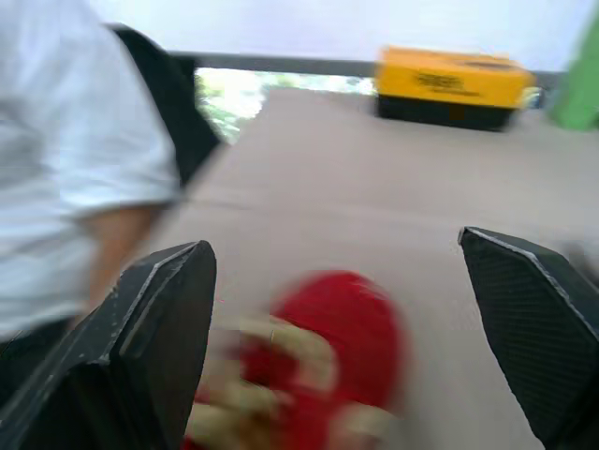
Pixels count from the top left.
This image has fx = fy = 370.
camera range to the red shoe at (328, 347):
15.8 cm
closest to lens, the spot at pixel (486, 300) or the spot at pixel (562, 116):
the spot at pixel (486, 300)
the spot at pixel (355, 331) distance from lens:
16.7 cm
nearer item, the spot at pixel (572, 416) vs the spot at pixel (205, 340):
the spot at pixel (572, 416)
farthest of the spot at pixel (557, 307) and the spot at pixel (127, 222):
the spot at pixel (127, 222)
